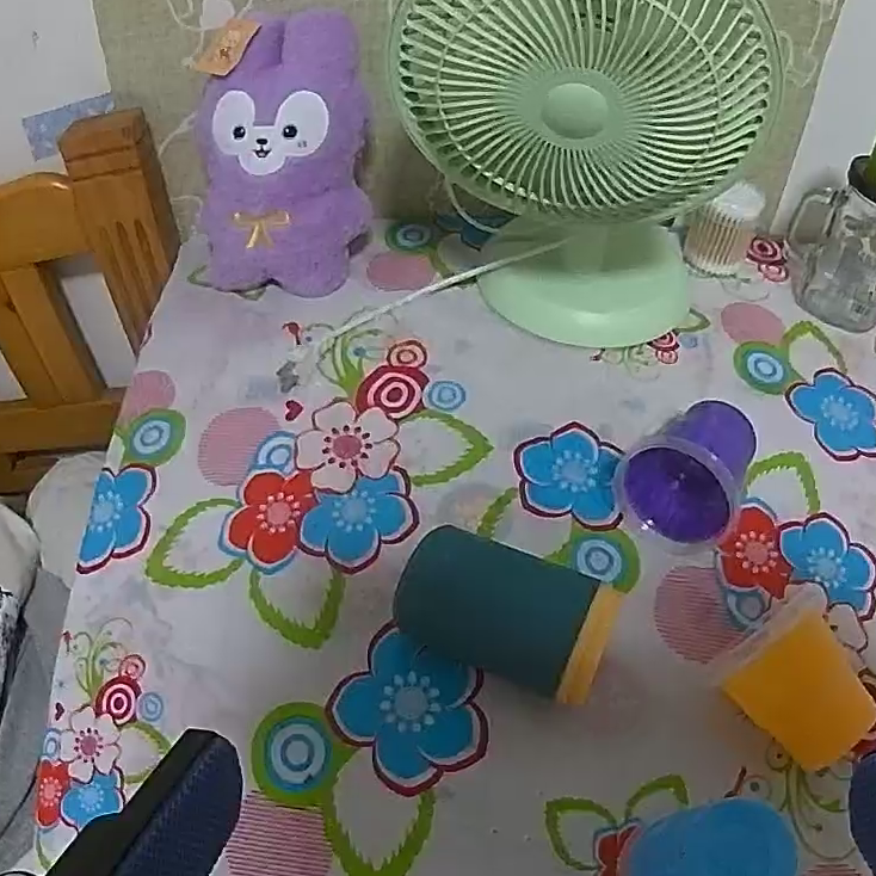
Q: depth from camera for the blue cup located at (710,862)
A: It's about 27.3 cm away.
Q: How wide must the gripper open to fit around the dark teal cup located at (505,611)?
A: roughly 6.3 cm
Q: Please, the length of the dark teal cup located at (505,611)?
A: 10.8 cm or so.
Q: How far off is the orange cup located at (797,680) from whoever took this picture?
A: Around 34.6 cm.
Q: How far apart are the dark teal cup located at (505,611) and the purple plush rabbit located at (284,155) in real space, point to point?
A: The distance is about 36.3 cm.
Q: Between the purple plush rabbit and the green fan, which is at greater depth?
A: The purple plush rabbit.
